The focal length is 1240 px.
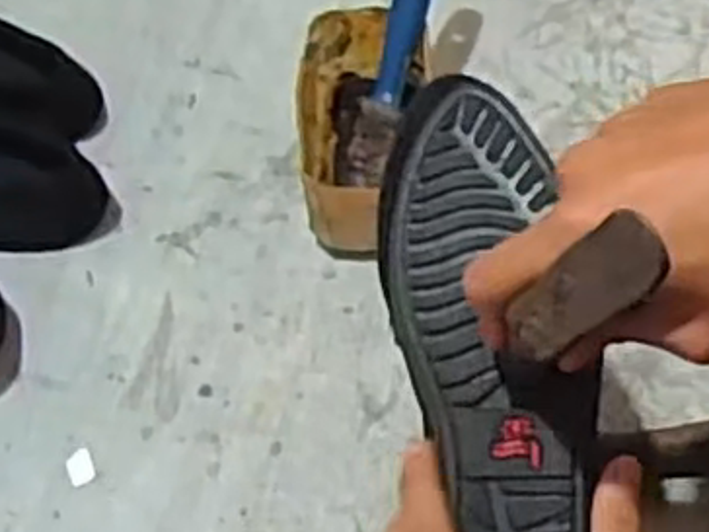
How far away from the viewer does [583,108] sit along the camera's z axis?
72.6 centimetres

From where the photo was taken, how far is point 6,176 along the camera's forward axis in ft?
2.293

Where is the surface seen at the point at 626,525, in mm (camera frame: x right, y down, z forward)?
(97, 92, 439)

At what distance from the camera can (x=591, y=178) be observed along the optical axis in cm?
38.5

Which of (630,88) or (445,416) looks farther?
(630,88)

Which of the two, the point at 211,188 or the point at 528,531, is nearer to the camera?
the point at 528,531

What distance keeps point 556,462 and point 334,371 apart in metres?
0.221

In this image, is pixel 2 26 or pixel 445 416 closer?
pixel 445 416

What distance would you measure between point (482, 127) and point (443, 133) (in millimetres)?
16

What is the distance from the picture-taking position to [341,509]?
622 millimetres

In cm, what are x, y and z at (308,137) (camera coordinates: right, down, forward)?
(-2.6, -7.3, 69.9)

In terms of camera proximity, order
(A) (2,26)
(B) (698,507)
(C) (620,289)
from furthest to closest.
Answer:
(A) (2,26) → (B) (698,507) → (C) (620,289)

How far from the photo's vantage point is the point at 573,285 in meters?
0.363

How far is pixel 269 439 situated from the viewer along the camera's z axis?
64.3 centimetres

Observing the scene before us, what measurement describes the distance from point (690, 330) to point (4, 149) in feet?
1.474

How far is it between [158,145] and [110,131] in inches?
1.17

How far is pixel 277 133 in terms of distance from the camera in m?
0.729

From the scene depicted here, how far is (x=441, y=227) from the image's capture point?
1.561 feet

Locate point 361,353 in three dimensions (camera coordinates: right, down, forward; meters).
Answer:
(0.004, 0.047, 0.662)

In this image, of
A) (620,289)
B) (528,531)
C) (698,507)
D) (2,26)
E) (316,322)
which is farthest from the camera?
(2,26)

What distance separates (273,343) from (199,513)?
10.0 cm

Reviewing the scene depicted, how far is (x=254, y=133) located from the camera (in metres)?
0.731

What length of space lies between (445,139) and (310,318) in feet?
0.690
